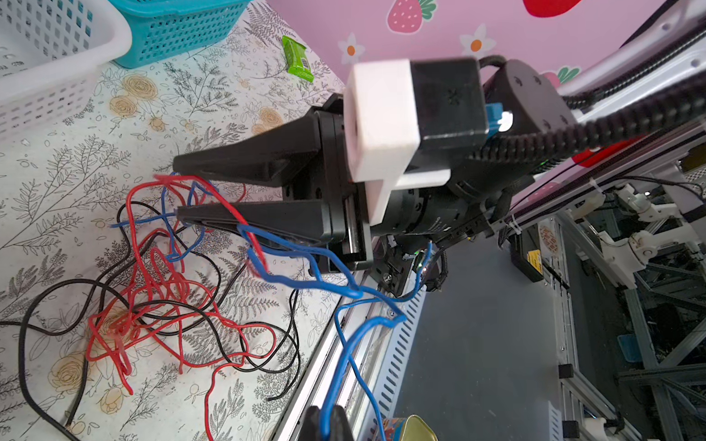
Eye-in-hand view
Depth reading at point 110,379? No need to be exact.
9 inches

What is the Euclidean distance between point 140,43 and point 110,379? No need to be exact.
13 inches

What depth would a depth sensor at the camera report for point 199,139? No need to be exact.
15 inches

